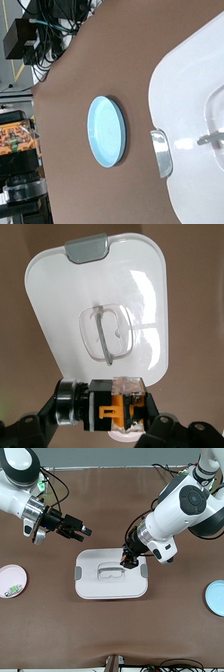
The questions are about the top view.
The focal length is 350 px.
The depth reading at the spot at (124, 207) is 0.870 metres.
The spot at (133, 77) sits 0.794 metres from the camera.
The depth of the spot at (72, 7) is 1.026 metres.
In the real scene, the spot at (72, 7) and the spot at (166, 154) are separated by 0.699 metres, point to point.
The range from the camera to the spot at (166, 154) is 0.457 metres.
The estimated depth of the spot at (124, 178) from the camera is 0.864 metres.
